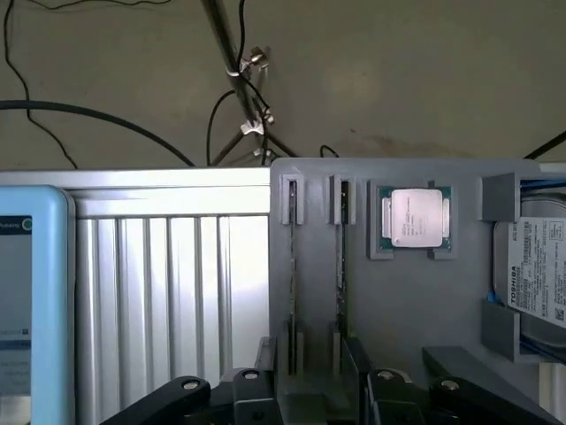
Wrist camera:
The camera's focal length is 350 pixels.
Tell me the distance from the viewpoint to point x=217, y=258.
A. 27.2 centimeters
B. 55.6 centimeters
=> A. 27.2 centimeters
Tell me the distance from the viewpoint to point x=63, y=197.
A. 24.3 centimeters
B. 50.7 centimeters
=> A. 24.3 centimeters
Tell me the distance from the viewpoint to point x=148, y=206.
A. 17.2 centimeters
B. 26.9 centimeters
=> B. 26.9 centimeters
Tell me the distance from the viewpoint to point x=406, y=368.
A. 18.5 centimeters
B. 26.4 centimeters
C. 12.9 centimeters
D. 37.8 centimeters
=> B. 26.4 centimeters
Tell me the distance from the viewpoint to point x=118, y=258.
A. 26.9 centimeters
B. 41.6 centimeters
=> A. 26.9 centimeters
